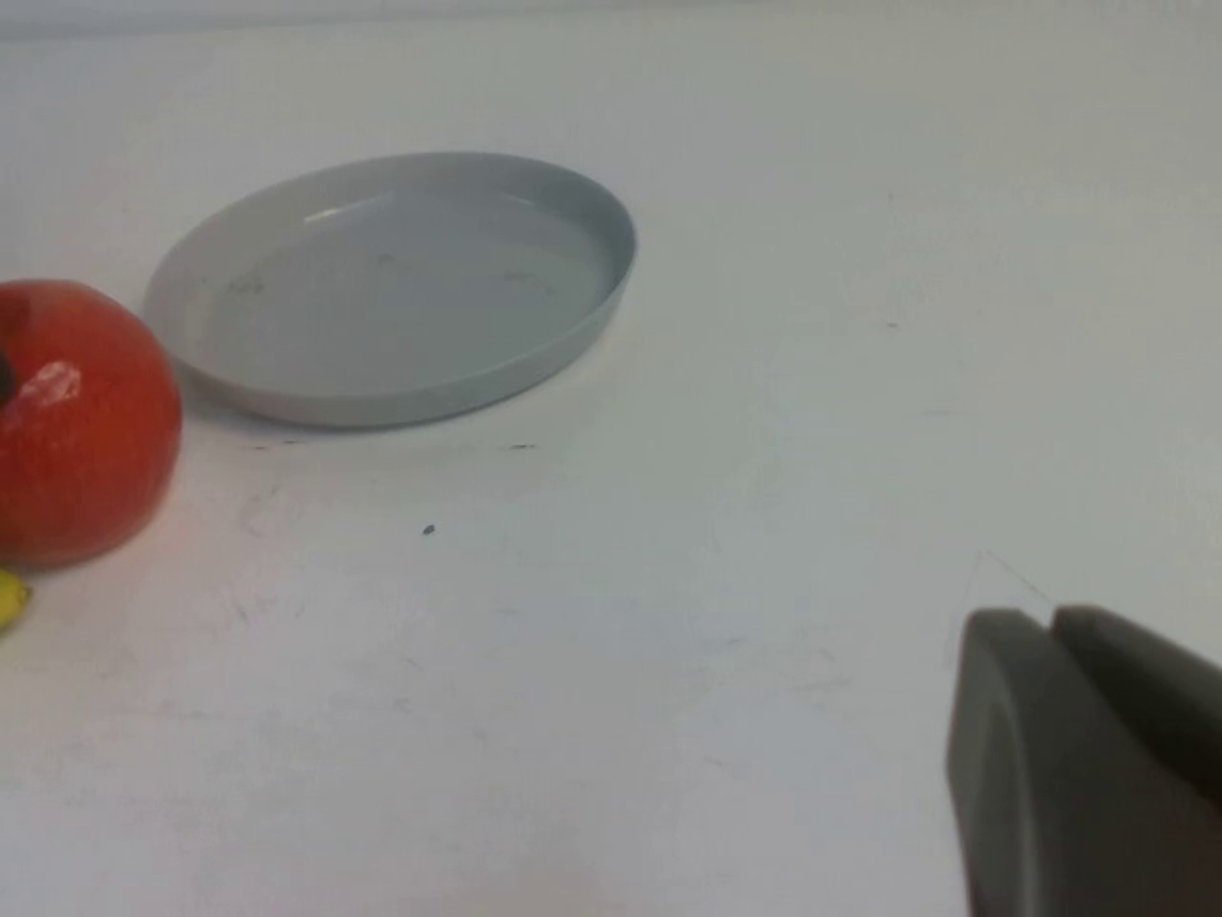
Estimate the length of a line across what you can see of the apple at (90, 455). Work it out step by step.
Actual span ≈ 7.8 cm
Edges: (90, 289), (90, 554)
Span in pixels = 554 − 289 = 265 px
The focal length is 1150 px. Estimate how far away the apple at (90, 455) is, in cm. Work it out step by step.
Distance from the camera = focal length × actual span / span in pixels = 1150 × 7.8 / 265 = 33.8 cm
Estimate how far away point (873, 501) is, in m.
0.34
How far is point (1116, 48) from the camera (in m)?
0.62
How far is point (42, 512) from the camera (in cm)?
31.2
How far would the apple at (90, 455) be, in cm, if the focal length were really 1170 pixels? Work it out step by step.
Distance from the camera = focal length × actual span / span in pixels = 1170 × 7.8 / 265 = 34.4 cm
